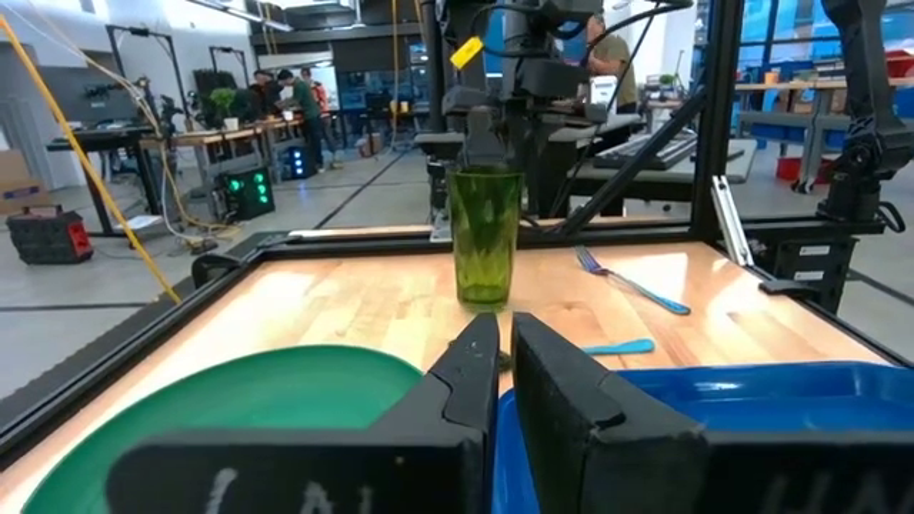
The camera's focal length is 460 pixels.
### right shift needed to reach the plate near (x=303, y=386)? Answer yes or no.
No

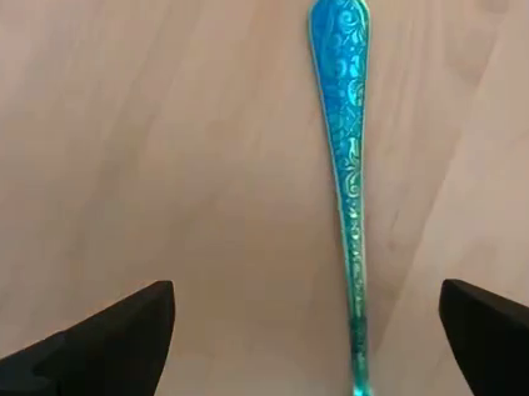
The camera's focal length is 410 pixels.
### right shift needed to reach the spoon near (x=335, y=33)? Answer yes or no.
Yes

